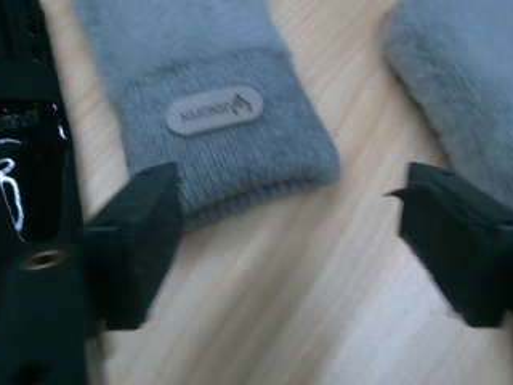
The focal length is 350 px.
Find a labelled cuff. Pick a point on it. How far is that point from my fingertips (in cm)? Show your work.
Where the fingertips would meet: at (300, 198), depth ≈ 11.2 cm
Labelled cuff: at (218, 137), depth ≈ 13.9 cm
Forward = object depth - fingertip depth = 13.9 - 11.2 = 2.7 cm
Right of the fingertips ≈ -3.0 cm
Down from the fingertips ≈ -2.4 cm
Straight-line distance = √(forward² + right² + down²) = √(2.7² + (-3.0)² + (-2.4)²) = 4.7 cm
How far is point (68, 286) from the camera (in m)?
0.06
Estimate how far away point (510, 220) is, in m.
0.07
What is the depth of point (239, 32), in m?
0.16
